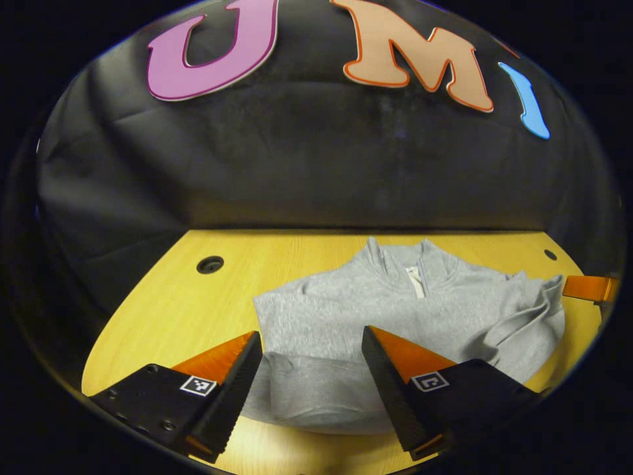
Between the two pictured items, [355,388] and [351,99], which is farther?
[351,99]

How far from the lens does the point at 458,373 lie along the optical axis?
59mm

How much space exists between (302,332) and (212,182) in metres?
0.33

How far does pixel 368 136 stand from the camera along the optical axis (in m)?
0.29

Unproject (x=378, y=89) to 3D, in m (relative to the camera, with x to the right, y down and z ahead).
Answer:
(0.098, -0.261, 0.241)

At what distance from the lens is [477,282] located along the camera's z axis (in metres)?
0.24

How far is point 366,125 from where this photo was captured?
0.929 feet

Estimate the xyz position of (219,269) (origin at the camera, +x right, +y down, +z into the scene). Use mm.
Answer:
(-156, 58, 314)

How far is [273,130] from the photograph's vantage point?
29.3 centimetres

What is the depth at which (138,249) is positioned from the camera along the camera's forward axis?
1.268 feet

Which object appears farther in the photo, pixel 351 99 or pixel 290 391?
pixel 351 99

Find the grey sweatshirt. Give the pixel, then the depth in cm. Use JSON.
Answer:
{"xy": [402, 316], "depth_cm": 22.1}

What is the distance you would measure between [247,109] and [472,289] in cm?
45.6

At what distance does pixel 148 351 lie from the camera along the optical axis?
0.16 metres

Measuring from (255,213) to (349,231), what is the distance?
188mm

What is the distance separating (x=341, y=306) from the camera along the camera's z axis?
0.787 ft

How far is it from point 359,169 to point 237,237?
0.27 meters

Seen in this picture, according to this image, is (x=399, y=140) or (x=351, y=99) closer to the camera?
(x=351, y=99)
